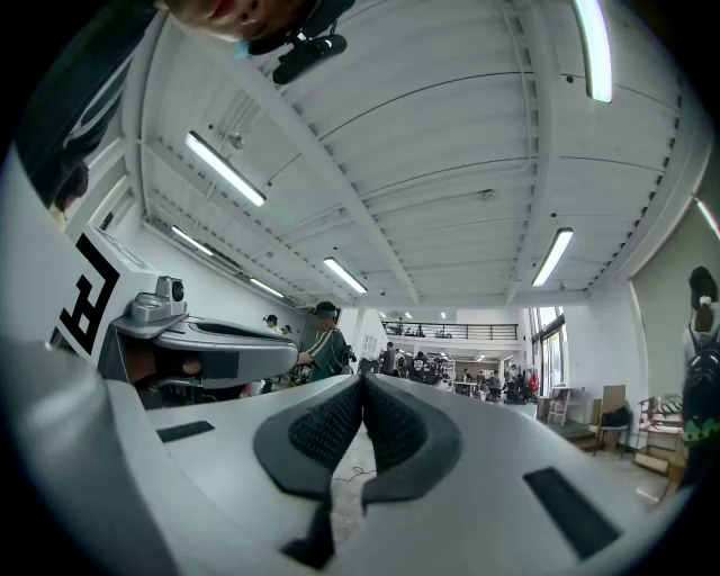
In terms of distance to the camera, between point 244,234 and point 371,138 the larger belongs to point 244,234.
distance from point 263,251 to point 244,234 is roughly 2.0 feet
In terms of distance to the camera, between point 505,182 and point 423,236 the larger belongs to point 423,236.
Point 263,251 is at a depth of 11.9 feet.
Of the two, point 263,210 and point 468,145, the farther is point 263,210.
